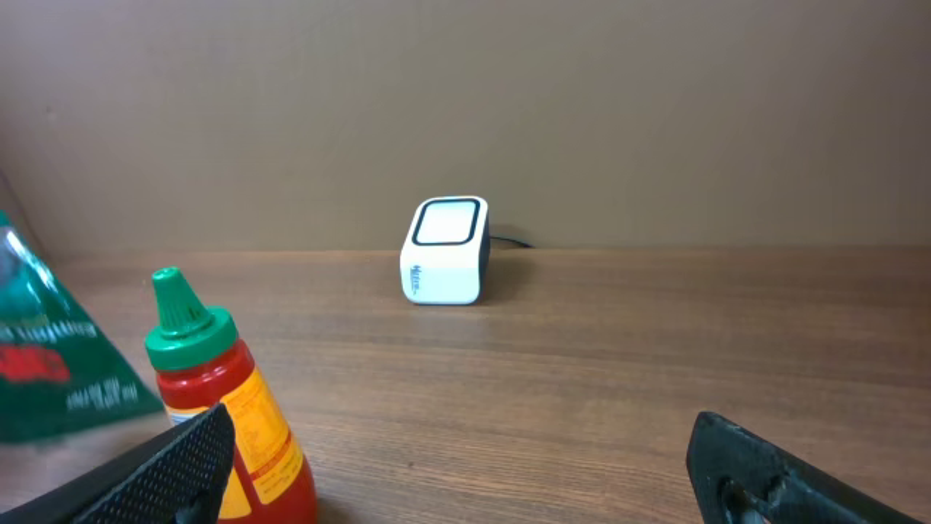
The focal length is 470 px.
fingertip plane to the bottle at <208, 373> (centimetres): 10.5
fingertip plane to the green packet (centimetres): 17.5
fingertip plane to the white cube scanner (centimetres): 40.4
TCP lateral offset to the bottle at <208, 373> (centimetres): 11.9 left
lateral correction for the green packet: left
side shift to align with the white cube scanner (centimetres): 1.8 left
